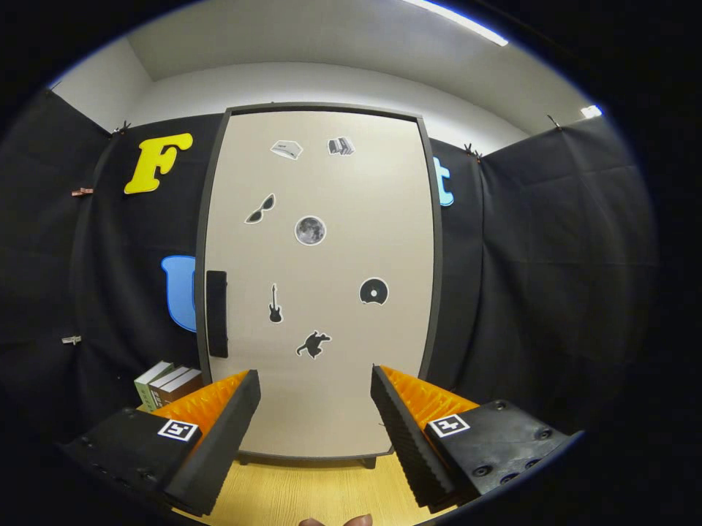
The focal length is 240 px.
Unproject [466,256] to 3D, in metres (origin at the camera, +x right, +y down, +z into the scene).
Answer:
(0.388, -0.027, 0.734)

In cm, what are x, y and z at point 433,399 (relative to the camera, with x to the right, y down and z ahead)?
(4.4, 7.5, 9.4)

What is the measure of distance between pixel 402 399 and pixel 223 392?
0.09 m

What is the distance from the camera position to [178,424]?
0.05 metres

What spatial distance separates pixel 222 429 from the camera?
0.06 m

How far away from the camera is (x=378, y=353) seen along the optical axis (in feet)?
0.88

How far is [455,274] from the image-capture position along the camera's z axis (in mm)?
717

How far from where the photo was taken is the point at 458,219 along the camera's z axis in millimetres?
733

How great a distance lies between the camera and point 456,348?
71.2cm

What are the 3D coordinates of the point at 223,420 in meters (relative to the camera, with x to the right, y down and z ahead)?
(-0.052, 0.079, 0.071)

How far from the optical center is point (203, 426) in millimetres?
63

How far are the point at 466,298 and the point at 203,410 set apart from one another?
0.80 metres

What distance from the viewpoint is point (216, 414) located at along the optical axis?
75 mm

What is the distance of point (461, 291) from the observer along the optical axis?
72.2cm
